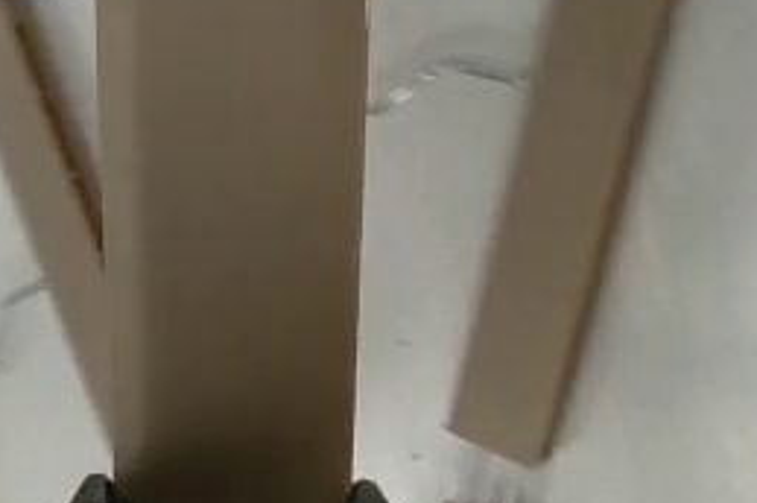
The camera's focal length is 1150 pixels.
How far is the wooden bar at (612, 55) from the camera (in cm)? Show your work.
Actual size: about 2.7 cm
Edges: (545, 38), (658, 68)
Size in pixels = sqrt((658 - 545)^2 + (68 - 38)^2) = 117 px
Depth = focal length * actual size / size in pixels = 1150 * 2.7 / 117 = 26.5 cm
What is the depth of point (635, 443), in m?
0.29
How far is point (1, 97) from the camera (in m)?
0.36
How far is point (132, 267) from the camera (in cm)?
12.6
